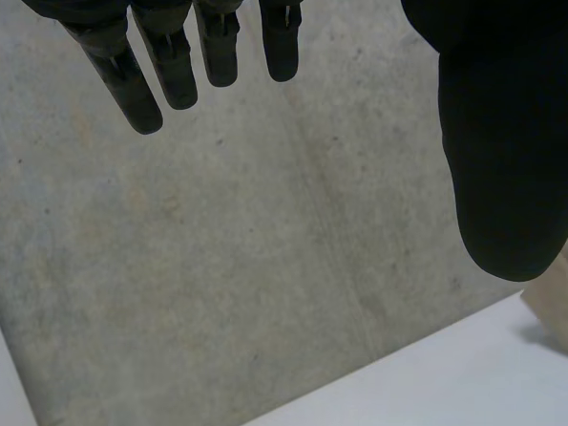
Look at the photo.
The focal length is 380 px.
Q1. How far are point (52, 51) and point (83, 381) from each other in cm? Answer in a sentence.
A1. It's about 56.1 cm.

Q2. Depth to point (83, 381), please. [cm] Answer in a sentence.
A2. That's 62.6 cm.

Q3. Distance of point (69, 352) from the lens in cm? Tell me briefly.
A3. 62.5 cm.

Q4. What's the camera depth reading for point (284, 146) in cm? Tell me briefly.
A4. About 70.3 cm.

Q5. distance from camera to point (65, 73) in cm? Tell me briefly.
A5. 64.5 cm from the camera.

Q6. camera to point (52, 51) distance pls
[cm] Tell me briefly.
A6. Maybe 64.3 cm.

Q7. Work out how far point (454, 259) is from the camera's viewpoint. [cm] Tell me briefly.
A7. About 75.0 cm.

Q8. From point (42, 306), how far is point (284, 146) in cm? Tell me briefly.
A8. Around 49.3 cm, point to point.

